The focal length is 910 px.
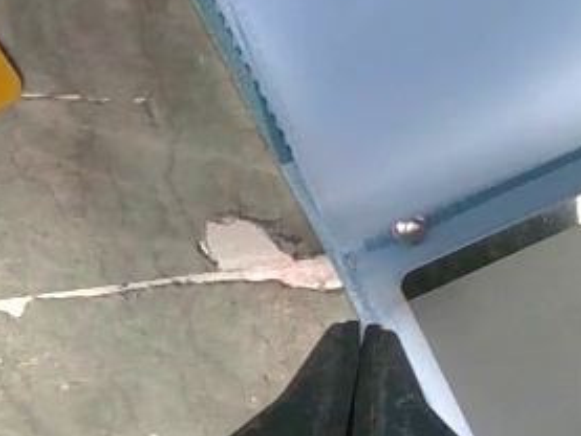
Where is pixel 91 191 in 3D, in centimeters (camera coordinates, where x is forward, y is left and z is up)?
(16.1, 3.4, 0.4)

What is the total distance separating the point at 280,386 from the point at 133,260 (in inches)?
1.49

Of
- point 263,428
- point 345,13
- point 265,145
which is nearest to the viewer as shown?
point 263,428

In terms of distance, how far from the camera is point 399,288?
0.510 ft

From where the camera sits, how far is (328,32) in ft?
0.46

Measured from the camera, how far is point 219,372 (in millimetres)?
176

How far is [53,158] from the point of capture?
0.16 meters

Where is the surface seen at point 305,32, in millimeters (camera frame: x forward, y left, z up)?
(139, -3, 28)

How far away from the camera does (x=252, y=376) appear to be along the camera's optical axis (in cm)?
17.7

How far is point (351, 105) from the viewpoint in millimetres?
142

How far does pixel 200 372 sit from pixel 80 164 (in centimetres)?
4.6

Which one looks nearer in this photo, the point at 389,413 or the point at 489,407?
the point at 389,413

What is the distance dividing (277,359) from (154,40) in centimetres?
6.4

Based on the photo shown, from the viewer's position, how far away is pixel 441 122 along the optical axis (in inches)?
5.62

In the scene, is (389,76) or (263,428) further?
(389,76)

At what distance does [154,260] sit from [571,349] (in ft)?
0.25

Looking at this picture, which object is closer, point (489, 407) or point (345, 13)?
point (345, 13)

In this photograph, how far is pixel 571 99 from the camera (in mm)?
142

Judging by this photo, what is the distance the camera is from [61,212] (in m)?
0.16

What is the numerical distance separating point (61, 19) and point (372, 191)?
0.06 meters

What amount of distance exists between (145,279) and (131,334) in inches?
0.46

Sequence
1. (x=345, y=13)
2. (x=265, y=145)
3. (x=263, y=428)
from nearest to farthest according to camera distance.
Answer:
(x=263, y=428) → (x=345, y=13) → (x=265, y=145)

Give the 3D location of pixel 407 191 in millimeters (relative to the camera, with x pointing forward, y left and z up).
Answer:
(147, -19, 4)
